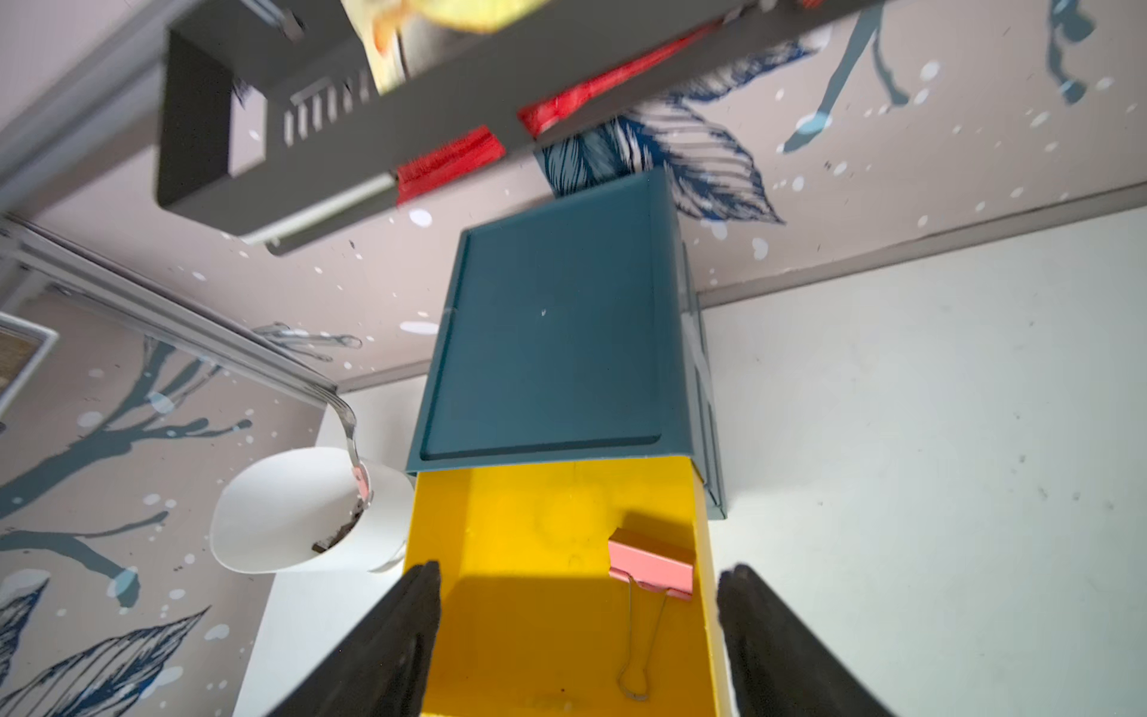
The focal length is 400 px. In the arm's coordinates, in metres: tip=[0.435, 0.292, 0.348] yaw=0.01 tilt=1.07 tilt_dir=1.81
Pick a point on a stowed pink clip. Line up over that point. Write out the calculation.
Stowed pink clip: at (651, 564)
Spot straight below the gripper: (690, 611)
Error right in the image ≈ -0.018 m
Error up in the image ≈ 0.021 m
Image right, in the arm's axes = (cos(yaw), sin(yaw)) = (cos(0.01), sin(0.01)) = (1.000, 0.010)
Image up, in the arm's axes = (-sin(yaw), cos(yaw)) = (-0.010, 1.000)
Move = error right × image right + error up × image up = -0.018 × (1.000, 0.010) + 0.021 × (-0.010, 1.000) = (-0.018, 0.021) m
Goal = tip + move = (0.435, 0.292) + (-0.018, 0.021) = (0.417, 0.313) m
Length of the move = √((-0.018)² + 0.021²) = 0.028 m
Lined up before moving (within 0.02 m)? 0.028 ≥ 0.02, so no
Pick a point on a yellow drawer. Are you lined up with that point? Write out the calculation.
Yellow drawer: at (528, 515)
Spot straight below the gripper: (690, 611)
Error right in the image ≈ -0.106 m
Error up in the image ≈ 0.055 m
Image right, in the arm's axes = (cos(yaw), sin(yaw)) = (cos(0.01), sin(0.01)) = (1.000, 0.010)
Image up, in the arm's axes = (-sin(yaw), cos(yaw)) = (-0.010, 1.000)
Move = error right × image right + error up × image up = -0.106 × (1.000, 0.010) + 0.055 × (-0.010, 1.000) = (-0.107, 0.054) m
Goal = tip + move = (0.435, 0.292) + (-0.107, 0.054) = (0.328, 0.346) m
Length of the move = √((-0.107)² + 0.054²) = 0.120 m
Lined up (within 0.02 m)? 0.120 ≥ 0.02, so no
